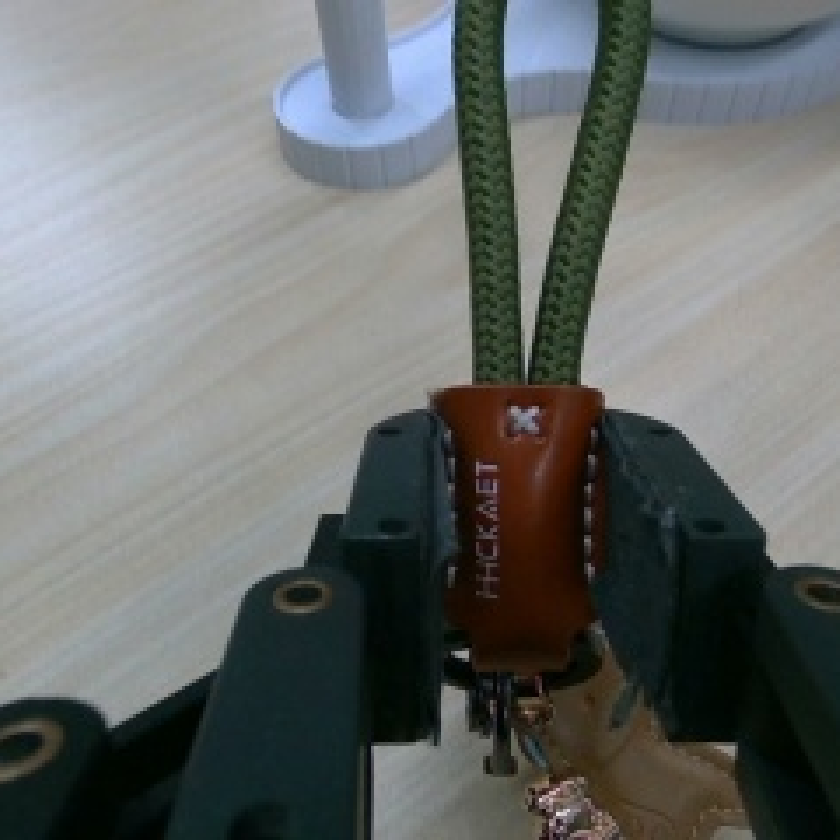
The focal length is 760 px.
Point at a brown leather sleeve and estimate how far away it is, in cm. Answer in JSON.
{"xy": [526, 505], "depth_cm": 8.6}
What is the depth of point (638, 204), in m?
0.239
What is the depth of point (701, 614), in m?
0.070
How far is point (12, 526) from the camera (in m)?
0.176
